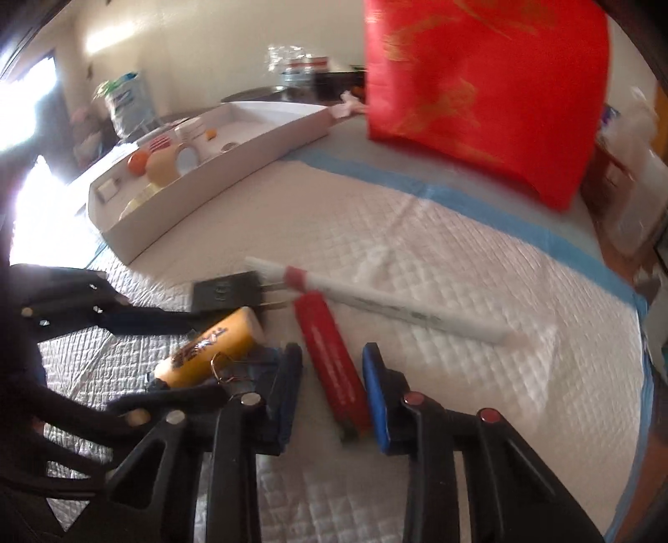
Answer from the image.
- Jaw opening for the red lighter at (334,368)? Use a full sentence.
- The red lighter at (334,368) measures 0.7 in across.
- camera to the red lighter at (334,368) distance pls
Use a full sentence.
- The estimated depth of the red lighter at (334,368) from the camera is 4.4 in.
